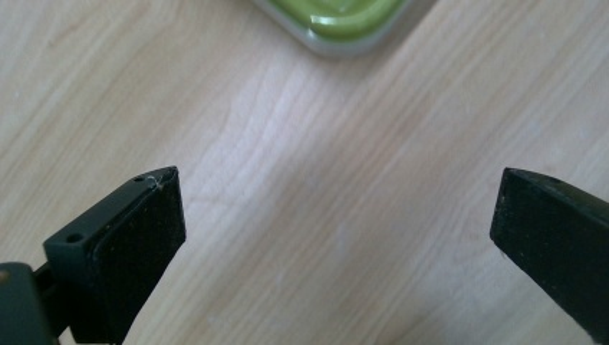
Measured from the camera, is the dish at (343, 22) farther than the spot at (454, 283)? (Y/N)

N

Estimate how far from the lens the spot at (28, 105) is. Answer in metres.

0.162 metres

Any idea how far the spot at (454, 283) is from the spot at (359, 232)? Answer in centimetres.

5.1 centimetres

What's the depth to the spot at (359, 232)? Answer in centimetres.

15.0 centimetres

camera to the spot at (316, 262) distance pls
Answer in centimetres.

15.4 centimetres

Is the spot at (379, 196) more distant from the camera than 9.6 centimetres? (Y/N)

Y

